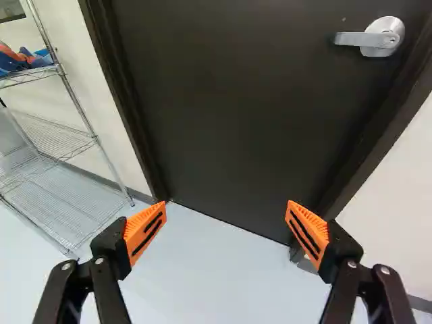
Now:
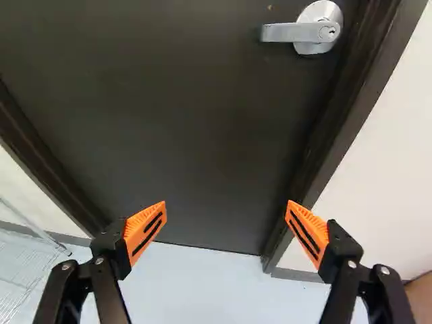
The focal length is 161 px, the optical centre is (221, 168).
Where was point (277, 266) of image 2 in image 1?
[305, 256]
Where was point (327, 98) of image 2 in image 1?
[384, 96]
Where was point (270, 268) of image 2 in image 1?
[297, 257]
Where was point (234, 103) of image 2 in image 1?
[297, 94]
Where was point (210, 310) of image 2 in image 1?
[236, 276]
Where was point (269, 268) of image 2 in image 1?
[297, 258]
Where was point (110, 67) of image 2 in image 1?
[207, 60]
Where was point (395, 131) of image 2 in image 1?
out of view
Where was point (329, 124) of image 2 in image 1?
[383, 118]
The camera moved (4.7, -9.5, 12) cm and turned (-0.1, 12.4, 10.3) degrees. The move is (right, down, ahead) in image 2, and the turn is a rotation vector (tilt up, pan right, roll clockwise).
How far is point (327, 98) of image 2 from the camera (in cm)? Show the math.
In image 1: (384, 96)
Lens distortion: too large to triangulate
Depth by eye ≈ 36.4 cm
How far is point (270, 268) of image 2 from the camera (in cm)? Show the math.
In image 1: (297, 257)
Lens distortion: small
Without the rotation = (297, 257) rotated by (0.1, -12.4, -10.3) degrees = (271, 239)
Parallax in y = 239 - 268 = -29 px
Pixels from centre = 239 - 168 = 71 px
Depth = (focal length × move down - pixels from centre × move ahead) / parallax = (161 × (-9.5) - 71 × 12) / (-29) = (-1529.5 - 852) / (-29) = -2381.5 / (-29) = 82.1 cm
